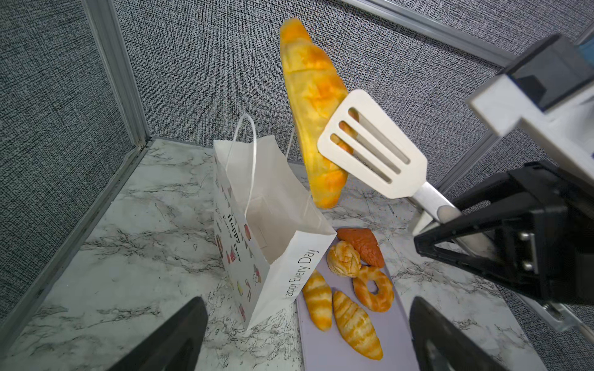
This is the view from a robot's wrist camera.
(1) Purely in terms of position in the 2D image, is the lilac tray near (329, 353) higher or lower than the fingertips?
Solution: Lower.
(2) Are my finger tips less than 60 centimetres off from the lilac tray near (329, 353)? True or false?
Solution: True.
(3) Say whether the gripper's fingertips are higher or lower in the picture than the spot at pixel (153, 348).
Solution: Higher.
